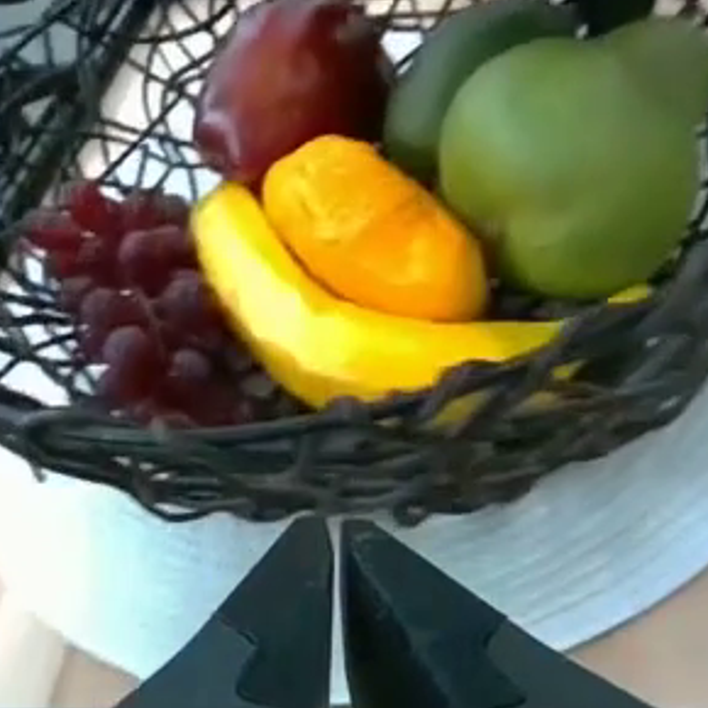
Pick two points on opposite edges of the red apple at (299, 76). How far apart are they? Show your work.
Physical span ≈ 8.0 cm
Edge pixels: (195, 119), (379, 45)
Span in pixels = sqrt((379 - 195)^2 + (119 - 45)^2) = 198 px
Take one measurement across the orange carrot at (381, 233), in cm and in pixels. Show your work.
Physical span ≈ 4.5 cm
Edge pixels: (335, 294), (418, 186)
Span in pixels = sqrt((418 - 335)^2 + (294 - 186)^2) = 136 px
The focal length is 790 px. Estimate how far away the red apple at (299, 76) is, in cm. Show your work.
Distance from the camera = focal length * physical span / span in pixels = 790 * 8.0 / 198 = 31.9 cm
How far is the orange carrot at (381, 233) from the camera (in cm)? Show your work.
Distance from the camera = focal length * physical span / span in pixels = 790 * 4.5 / 136 = 26.1 cm
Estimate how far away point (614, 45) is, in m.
0.230
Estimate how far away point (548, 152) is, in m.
0.231
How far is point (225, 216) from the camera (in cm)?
29.5
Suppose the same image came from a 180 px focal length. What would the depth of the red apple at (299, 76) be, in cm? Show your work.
Distance from the camera = focal length * physical span / span in pixels = 180 * 8.0 / 198 = 7.3 cm
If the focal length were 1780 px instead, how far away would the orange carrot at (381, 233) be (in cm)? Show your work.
Distance from the camera = focal length * physical span / span in pixels = 1780 * 4.5 / 136 = 58.9 cm
